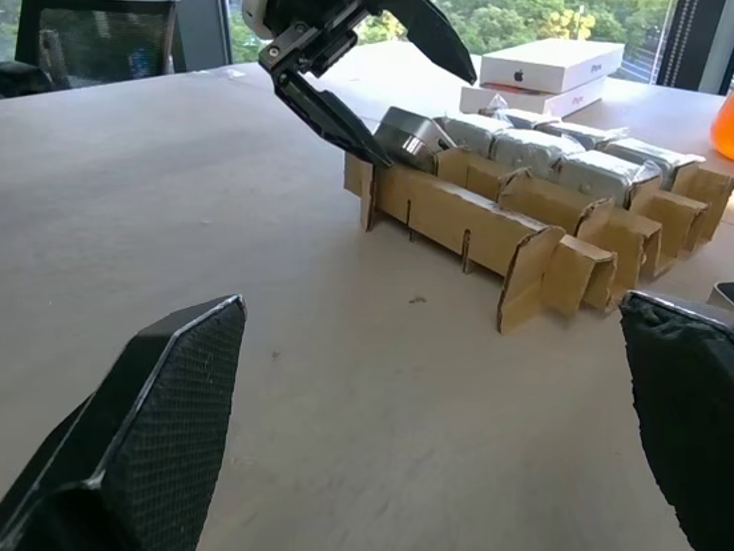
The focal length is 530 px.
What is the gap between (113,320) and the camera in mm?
237

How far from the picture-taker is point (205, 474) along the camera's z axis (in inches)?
3.17

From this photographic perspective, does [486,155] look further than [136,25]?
No

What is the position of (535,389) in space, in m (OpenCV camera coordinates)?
(0.064, 0.043, 0.198)

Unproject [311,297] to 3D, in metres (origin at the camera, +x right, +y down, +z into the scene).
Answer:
(-0.026, 0.010, 0.252)

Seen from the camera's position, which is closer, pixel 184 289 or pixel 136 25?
pixel 184 289

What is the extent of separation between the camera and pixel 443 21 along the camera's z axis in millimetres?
278

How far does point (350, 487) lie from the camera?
0.163 m

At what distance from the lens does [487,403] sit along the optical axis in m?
0.192

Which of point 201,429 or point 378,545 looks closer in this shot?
point 201,429

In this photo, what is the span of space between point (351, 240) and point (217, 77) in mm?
451

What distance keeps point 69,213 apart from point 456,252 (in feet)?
0.783

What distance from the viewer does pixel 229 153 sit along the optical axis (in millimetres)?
416

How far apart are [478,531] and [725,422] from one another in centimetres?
10.0

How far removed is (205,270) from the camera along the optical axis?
0.273 m

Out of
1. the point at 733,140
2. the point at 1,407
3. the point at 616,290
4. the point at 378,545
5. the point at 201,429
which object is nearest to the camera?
the point at 201,429

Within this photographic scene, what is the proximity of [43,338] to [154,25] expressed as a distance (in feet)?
3.493

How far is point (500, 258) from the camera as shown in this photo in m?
0.246

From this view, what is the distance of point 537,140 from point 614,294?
9.8cm

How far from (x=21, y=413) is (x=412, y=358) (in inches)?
5.72

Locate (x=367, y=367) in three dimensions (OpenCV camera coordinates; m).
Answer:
(0.000, 0.036, 0.210)

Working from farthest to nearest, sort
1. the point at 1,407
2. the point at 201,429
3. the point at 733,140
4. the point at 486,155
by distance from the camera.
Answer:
1. the point at 733,140
2. the point at 486,155
3. the point at 1,407
4. the point at 201,429

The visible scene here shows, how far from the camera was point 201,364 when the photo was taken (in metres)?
0.081
